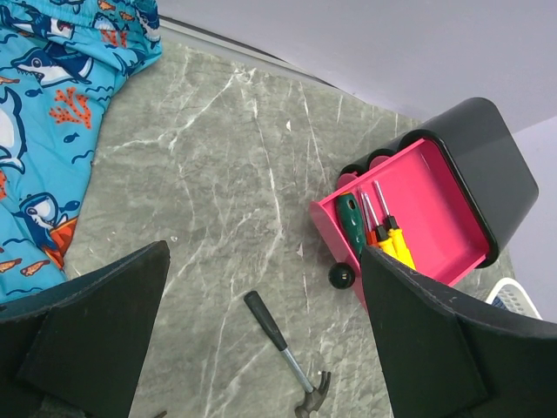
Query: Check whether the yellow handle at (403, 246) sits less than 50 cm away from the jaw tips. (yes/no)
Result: yes
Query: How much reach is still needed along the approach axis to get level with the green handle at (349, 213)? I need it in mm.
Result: roughly 166 mm
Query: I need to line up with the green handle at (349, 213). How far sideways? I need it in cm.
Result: 8.6 cm right
